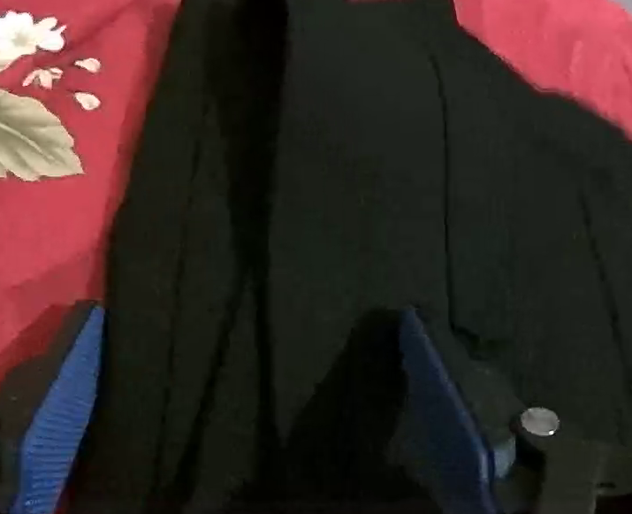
Does point (167,286) fall at a range of less than 150 mm from the camera? (yes/no)
yes
Could you estimate how far point (350,235) is from the camera? In mm, please.
124
hey which is further back, point (333,492) or point (474,246)
point (474,246)
how far away is point (167,286) from point (474,246)
In mm, please.
77
Does point (520,136) sit beyond the 94 mm mark from the camera? (yes/no)
yes
I want the one farther from the camera, point (555,260) or point (557,426).
point (555,260)
